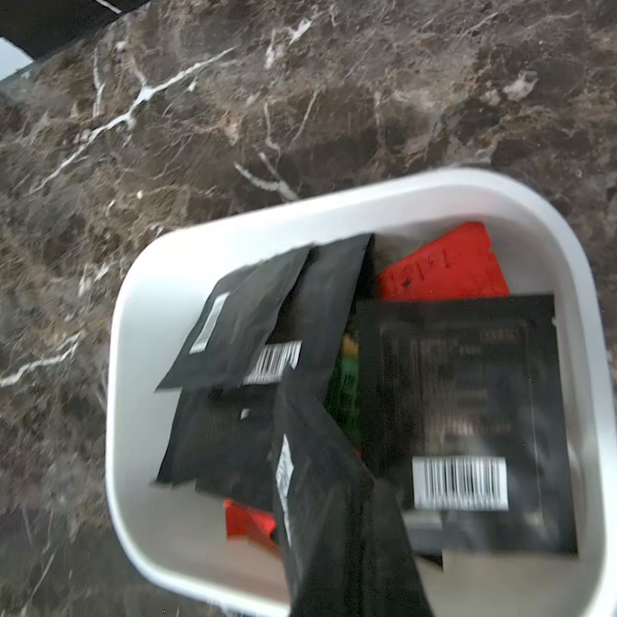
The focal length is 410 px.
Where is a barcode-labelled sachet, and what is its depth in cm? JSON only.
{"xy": [455, 482], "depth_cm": 15.7}
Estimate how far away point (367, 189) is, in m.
0.17
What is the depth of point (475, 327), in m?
0.17
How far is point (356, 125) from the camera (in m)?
0.25
